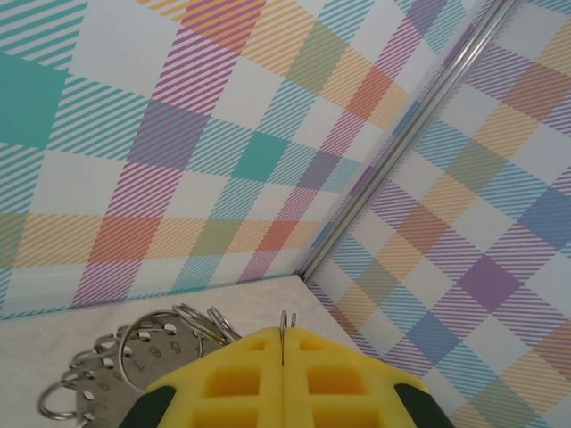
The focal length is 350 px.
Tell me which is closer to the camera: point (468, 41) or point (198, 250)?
point (198, 250)

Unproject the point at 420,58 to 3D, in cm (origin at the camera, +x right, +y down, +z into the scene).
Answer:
(27.5, -30.8, 68.3)

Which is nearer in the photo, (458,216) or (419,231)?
(458,216)

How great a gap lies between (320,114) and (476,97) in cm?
38.4

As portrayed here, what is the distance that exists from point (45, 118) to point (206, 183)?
23.8 centimetres

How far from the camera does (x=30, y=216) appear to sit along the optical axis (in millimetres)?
409

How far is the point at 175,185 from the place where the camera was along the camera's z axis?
51.4cm

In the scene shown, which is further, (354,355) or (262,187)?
(262,187)

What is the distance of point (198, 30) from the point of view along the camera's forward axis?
1.278 feet

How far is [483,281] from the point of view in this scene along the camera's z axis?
730 millimetres

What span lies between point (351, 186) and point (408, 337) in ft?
1.26

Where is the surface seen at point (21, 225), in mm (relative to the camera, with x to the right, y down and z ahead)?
(-305, 12, 409)

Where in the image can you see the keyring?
[133,361]

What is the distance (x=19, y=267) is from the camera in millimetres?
442

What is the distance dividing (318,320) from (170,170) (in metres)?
0.52

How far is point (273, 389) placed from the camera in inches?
2.46

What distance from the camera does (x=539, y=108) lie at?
26.59 inches

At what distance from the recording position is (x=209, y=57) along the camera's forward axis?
41.7cm
